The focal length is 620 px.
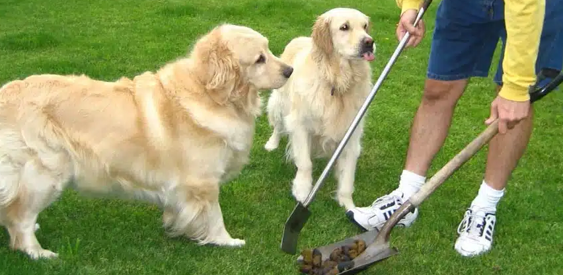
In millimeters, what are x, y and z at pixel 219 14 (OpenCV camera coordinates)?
(-946, -1856, 9325)

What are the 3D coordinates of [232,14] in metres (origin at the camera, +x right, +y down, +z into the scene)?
(-0.75, -1.87, 9.36)

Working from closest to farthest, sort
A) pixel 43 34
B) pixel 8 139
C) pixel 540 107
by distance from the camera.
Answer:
pixel 8 139
pixel 540 107
pixel 43 34

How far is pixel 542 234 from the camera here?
3837 millimetres

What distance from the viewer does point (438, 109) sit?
395 centimetres

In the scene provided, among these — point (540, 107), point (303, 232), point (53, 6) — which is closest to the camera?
point (303, 232)

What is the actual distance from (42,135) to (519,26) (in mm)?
2316

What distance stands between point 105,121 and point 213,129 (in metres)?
0.57

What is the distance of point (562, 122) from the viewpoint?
5815mm

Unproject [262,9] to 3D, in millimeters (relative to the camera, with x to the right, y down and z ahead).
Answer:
(-299, -1957, 9431)

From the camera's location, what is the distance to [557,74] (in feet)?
10.1

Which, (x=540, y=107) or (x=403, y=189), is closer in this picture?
(x=403, y=189)

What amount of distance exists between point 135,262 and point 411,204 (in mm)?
1512

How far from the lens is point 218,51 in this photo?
3276 mm

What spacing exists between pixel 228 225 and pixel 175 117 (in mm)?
918

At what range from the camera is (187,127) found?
329cm

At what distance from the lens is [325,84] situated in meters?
4.25

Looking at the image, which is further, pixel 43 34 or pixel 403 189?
pixel 43 34

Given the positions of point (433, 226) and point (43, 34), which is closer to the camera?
point (433, 226)

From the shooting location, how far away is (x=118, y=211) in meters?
3.93

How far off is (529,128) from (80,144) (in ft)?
8.44

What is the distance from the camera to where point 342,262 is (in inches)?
122

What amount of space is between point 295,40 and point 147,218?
6.23 ft
